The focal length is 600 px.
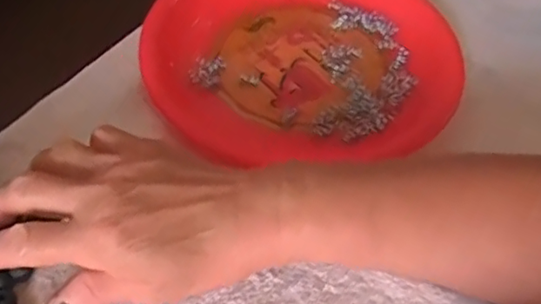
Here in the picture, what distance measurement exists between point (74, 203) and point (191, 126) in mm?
114

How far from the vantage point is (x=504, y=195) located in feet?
1.005

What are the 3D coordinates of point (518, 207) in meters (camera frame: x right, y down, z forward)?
(0.127, 0.028, 0.305)

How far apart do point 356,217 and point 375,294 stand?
2.82 inches

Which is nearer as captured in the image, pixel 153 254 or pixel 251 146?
pixel 153 254

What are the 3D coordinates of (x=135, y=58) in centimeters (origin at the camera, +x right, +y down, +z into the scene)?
(-9.5, -6.6, 43.1)

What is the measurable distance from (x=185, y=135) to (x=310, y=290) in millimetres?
128

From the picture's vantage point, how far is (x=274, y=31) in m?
0.481

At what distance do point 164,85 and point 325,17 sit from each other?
157 mm

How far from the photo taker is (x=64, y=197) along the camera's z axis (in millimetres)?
303

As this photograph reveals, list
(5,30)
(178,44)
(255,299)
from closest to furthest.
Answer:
(255,299) → (178,44) → (5,30)

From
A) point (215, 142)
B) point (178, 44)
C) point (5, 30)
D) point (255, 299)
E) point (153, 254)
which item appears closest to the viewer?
point (153, 254)

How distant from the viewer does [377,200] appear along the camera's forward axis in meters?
0.301

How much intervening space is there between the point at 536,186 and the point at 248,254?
15.3 cm

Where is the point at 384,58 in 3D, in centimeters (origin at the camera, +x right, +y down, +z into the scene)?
(8.8, -7.1, 46.9)

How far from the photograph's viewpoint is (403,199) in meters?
0.301

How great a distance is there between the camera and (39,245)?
0.289 meters

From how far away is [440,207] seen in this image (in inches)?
11.91

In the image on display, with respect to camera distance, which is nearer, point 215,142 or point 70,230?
point 70,230

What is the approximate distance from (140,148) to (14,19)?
402 mm

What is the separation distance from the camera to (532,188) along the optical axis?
310 millimetres

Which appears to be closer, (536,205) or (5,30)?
(536,205)

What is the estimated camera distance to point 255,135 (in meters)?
0.408
